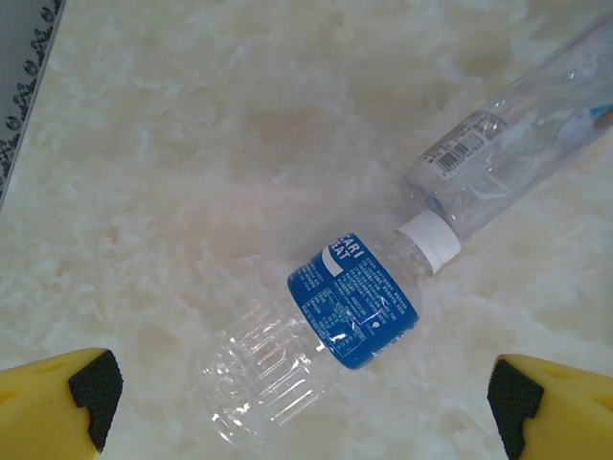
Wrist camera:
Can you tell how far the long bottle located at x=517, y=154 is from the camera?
21.0 cm
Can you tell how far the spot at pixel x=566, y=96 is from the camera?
24.0 cm
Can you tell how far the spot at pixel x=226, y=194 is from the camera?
27.3 cm
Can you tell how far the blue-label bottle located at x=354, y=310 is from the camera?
18.3 cm
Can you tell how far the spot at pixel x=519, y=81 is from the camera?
24.8 cm
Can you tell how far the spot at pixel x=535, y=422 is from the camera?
7.7 cm
